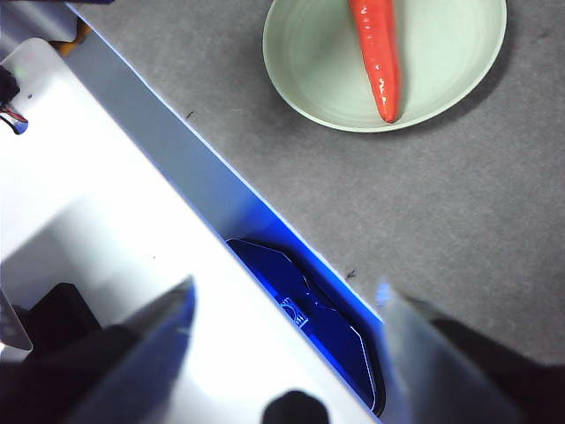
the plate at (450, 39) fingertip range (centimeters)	30
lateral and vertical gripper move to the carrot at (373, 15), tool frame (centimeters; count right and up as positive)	[7, 10]
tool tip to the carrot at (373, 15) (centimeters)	28
